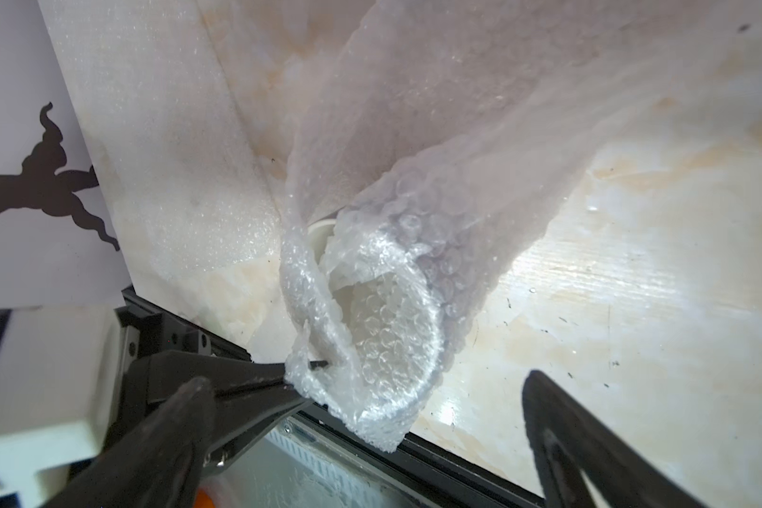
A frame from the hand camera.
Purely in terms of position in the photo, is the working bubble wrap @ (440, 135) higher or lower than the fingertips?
higher

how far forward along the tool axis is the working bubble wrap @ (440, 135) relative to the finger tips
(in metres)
0.135

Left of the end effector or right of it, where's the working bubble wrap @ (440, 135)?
right

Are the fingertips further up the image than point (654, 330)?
no

